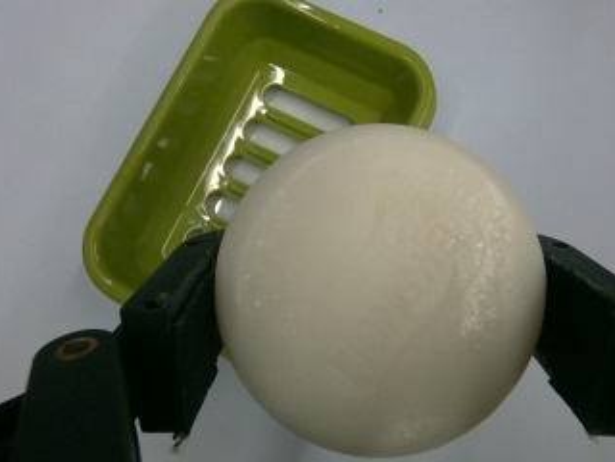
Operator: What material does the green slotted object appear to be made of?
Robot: Glossy plastic
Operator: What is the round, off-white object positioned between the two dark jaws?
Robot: It is a bar of soap.
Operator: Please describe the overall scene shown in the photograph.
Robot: A round, off-white bar of soap is held between the dark jaws of a gripper. Behind it, a green soap dish with slots in its base rests on a plain, pale surface.
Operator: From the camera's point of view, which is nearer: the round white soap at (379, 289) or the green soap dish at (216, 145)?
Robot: round white soap
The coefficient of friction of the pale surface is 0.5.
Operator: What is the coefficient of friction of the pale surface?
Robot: The coefficient of friction of the pale surface is 0.5.
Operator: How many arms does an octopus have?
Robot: Eight arms
